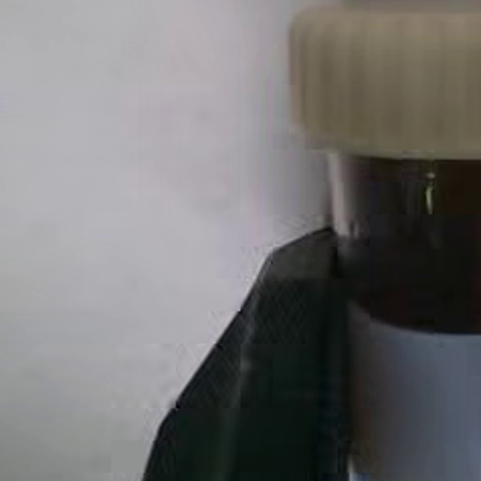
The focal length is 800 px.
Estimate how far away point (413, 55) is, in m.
0.069
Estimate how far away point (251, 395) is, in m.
0.064
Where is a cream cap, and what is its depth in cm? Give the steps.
Pixel: (455, 83)
Endpoints: (458, 5), (458, 158)
Apparent size = 158 − 5 = 153 px
True size ≈ 1.3 cm
Distance from the camera = focal length × true size ÷ apparent size = 800 × 1.3 ÷ 153 = 6.8 cm
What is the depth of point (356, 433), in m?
0.082
